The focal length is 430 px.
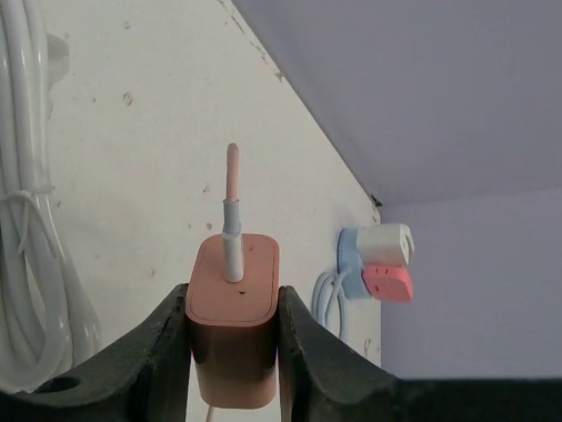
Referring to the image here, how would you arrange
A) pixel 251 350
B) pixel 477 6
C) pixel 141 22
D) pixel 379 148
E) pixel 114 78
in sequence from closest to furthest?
pixel 251 350 → pixel 114 78 → pixel 141 22 → pixel 477 6 → pixel 379 148

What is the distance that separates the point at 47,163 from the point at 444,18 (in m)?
0.42

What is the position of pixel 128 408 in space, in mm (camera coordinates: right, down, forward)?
(-21, 26, 56)

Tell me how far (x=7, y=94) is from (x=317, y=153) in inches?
16.81

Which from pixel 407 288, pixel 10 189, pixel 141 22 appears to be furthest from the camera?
pixel 407 288

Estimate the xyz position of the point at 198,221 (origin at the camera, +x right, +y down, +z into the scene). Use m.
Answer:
(-0.059, 0.008, 0.308)

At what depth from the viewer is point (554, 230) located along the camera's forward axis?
2.494 feet

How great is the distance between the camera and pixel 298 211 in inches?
18.70

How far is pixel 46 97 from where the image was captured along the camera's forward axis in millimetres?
162

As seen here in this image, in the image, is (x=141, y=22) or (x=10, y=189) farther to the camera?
(x=141, y=22)

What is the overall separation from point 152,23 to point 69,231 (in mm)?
155

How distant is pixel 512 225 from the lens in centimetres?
79.3

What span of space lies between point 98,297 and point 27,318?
63mm

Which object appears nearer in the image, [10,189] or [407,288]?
[10,189]

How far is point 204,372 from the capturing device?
0.436 ft

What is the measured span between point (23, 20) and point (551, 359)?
0.81 m

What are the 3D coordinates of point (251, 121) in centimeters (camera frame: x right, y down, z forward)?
(-2.7, -8.2, 39.8)

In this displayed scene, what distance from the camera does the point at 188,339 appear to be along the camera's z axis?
0.10 m

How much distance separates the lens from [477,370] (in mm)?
732

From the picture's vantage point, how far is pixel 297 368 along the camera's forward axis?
8.1cm

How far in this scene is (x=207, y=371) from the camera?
0.434 feet

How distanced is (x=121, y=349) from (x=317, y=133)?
0.49m

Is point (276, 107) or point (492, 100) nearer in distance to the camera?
point (276, 107)
